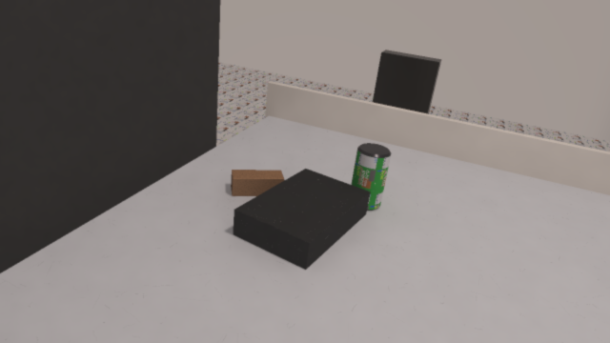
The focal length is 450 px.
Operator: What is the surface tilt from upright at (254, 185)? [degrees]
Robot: 0
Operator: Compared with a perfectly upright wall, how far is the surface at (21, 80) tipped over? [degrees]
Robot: 0
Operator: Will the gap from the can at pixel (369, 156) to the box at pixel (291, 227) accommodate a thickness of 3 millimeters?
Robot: Yes.
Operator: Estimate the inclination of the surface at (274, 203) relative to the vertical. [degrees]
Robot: 90
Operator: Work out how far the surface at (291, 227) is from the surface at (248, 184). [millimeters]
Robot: 202
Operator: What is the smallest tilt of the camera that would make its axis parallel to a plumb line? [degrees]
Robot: 65
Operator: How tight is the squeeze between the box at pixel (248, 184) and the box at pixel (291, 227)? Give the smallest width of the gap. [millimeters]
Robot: 16
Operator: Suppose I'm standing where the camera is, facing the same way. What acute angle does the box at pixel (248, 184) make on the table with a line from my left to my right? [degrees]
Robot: 12
